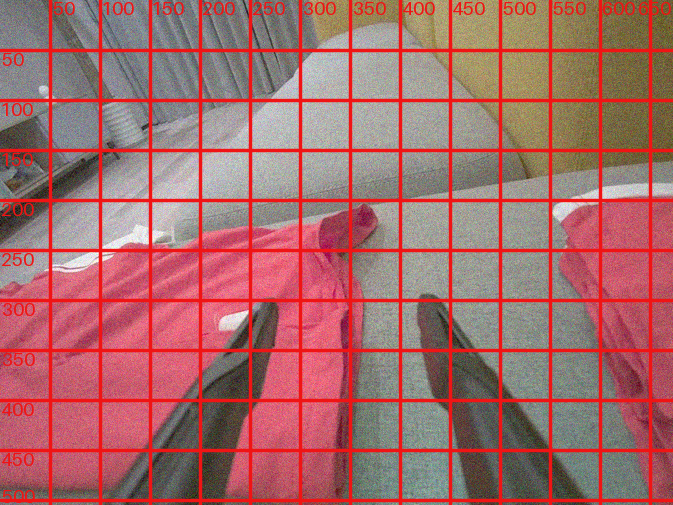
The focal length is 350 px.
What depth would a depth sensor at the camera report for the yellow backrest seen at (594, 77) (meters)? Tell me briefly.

Looks like 0.359 m.

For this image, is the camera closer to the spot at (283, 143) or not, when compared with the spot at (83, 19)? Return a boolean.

True

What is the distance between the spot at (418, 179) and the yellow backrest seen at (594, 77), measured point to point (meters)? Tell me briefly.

My estimate is 0.212 m.

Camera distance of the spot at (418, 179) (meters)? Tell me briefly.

Approximately 0.472 m.

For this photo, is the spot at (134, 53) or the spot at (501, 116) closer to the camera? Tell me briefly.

Looks like the spot at (501, 116).

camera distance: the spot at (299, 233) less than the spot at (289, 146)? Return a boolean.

True

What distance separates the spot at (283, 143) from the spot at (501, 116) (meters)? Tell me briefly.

That's roughly 0.377 m.

